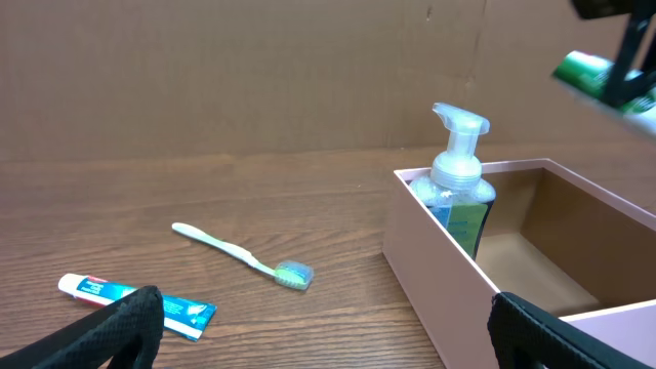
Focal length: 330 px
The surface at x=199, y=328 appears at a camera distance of 28 cm.
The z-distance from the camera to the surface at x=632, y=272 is 29 cm.
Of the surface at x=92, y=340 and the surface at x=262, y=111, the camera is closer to the surface at x=92, y=340.
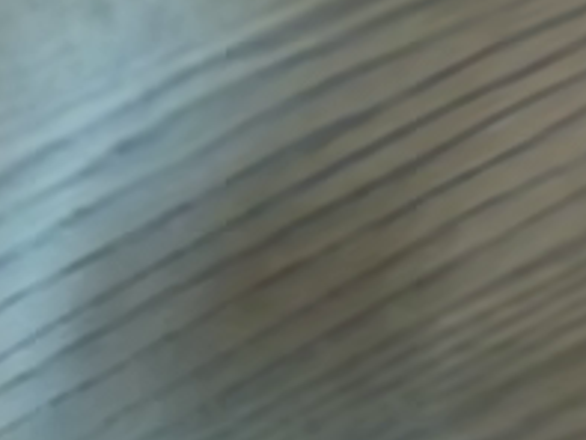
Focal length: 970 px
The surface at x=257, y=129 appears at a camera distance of 27 cm.
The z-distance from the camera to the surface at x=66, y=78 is 26 cm.
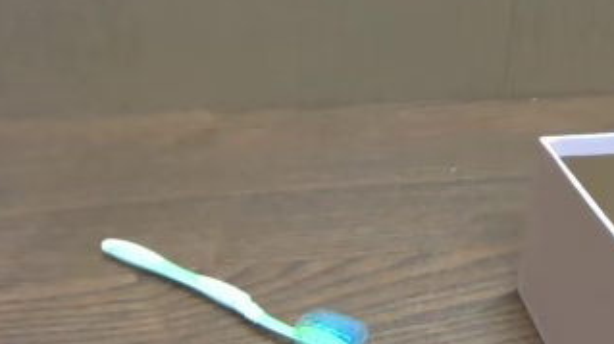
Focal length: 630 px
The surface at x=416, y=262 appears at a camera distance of 40 cm.
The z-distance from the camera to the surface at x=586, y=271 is 27 cm.
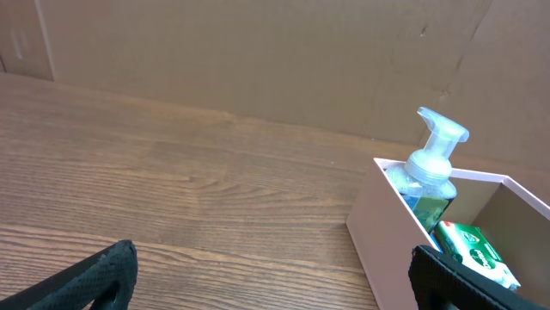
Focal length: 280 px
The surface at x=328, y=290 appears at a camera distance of 28 cm.
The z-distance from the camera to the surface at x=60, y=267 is 25 cm.
